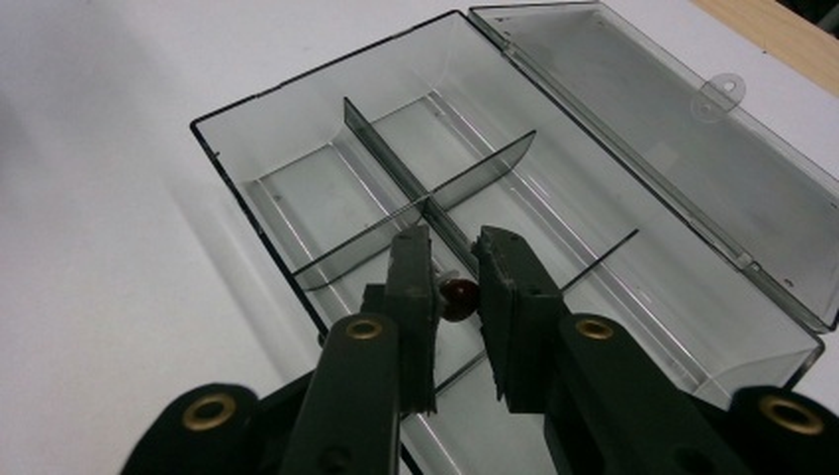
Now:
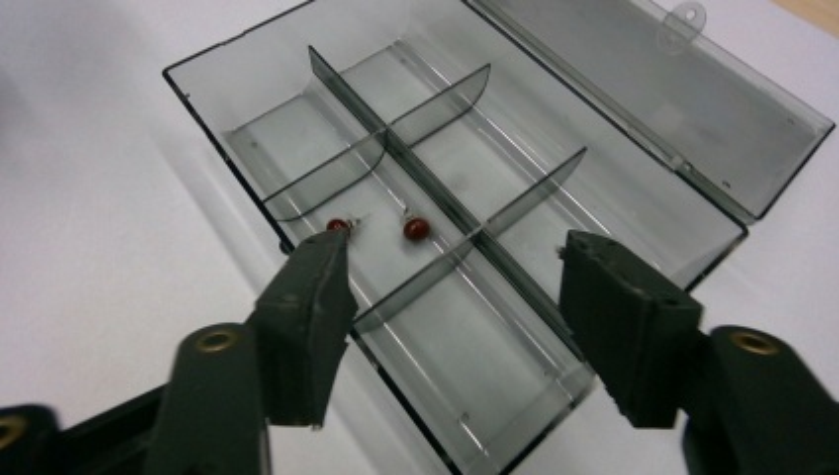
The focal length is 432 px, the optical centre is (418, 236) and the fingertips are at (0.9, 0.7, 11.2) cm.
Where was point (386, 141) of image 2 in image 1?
[425, 208]
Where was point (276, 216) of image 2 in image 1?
[304, 288]
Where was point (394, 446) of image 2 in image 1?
out of view
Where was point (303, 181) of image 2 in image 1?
[338, 251]
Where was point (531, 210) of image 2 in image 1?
[572, 288]
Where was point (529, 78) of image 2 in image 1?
[571, 144]
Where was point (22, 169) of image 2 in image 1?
[19, 211]
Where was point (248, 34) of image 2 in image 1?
[284, 87]
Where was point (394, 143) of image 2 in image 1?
[432, 209]
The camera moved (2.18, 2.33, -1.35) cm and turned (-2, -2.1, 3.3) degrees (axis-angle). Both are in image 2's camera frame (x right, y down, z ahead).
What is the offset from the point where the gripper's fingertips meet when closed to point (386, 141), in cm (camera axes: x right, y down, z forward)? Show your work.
In image 1: (425, 208)
Lens distortion: small
With the camera's turn undone = (425, 208) rotated by (2, 2.1, -3.3) degrees = (439, 192)
Shift in x = 439 - 386 = 53 px
Pixels from centre = 439 - 418 = 21 px
Depth = (focal length × move right - pixels from centre × move ahead) / shift = (432 × 2.18 - 21 × (-1.35)) / 53 = (941.76 - (-28.35)) / 53 = 970.11 / 53 = 18.3 cm
Right of the camera = (x - centre x) × depth / focal length = (386 - 418) × 18.3 / 432 = -1.4 cm
Down from the camera = (y - centre y) × depth / focal length = (141 - 236) × 18.3 / 432 = -4.0 cm
Offset = (right, down, depth) - fingertips = (-1.4, -4.0, 18.3) - (0.9, 0.7, 11.2) = (-2.3, -4.7, 7.1) cm
Between the fingers? no
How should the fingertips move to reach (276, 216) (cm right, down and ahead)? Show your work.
In image 1: (304, 288)
Lens distortion: small
With the camera's turn undone = (304, 288) rotated by (2, 2.1, -3.3) degrees = (324, 278)
Shift in y = 278 - 216 = 62 px
Pixels from centre = 278 - 236 = 42 px
Depth = (focal length × move down - pixels from centre × move ahead) / shift = (432 × 2.33 - 42 × (-1.35)) / 62 = (1006.56 - (-56.7)) / 62 = 1063.26 / 62 = 17.1 cm
Right of the camera = (x - centre x) × depth / focal length = (276 - 418) × 17.1 / 432 = -5.6 cm
Down from the camera = (y - centre y) × depth / focal length = (216 - 236) × 17.1 / 432 = -0.8 cm
Offset = (right, down, depth) - fingertips = (-5.6, -0.8, 17.1) - (0.9, 0.7, 11.2) = (-6.5, -1.5, 5.9) cm
Between the fingers? no
